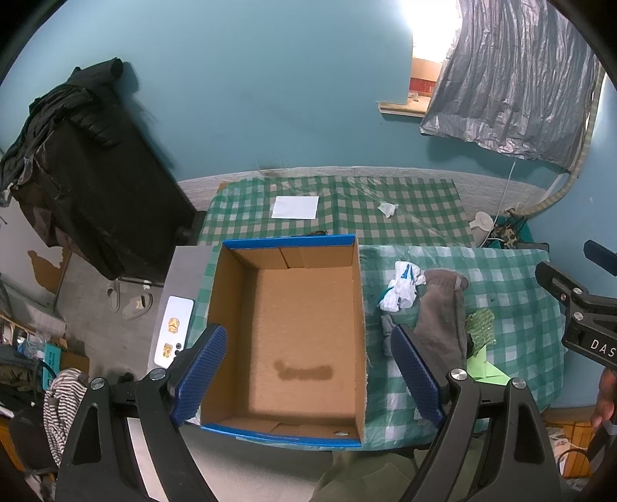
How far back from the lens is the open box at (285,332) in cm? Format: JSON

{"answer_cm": 41.7}

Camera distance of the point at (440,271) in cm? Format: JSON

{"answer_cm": 37.5}

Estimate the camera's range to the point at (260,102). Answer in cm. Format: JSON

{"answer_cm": 71.9}

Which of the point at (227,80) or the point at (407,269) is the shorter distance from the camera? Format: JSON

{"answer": "point at (407,269)"}

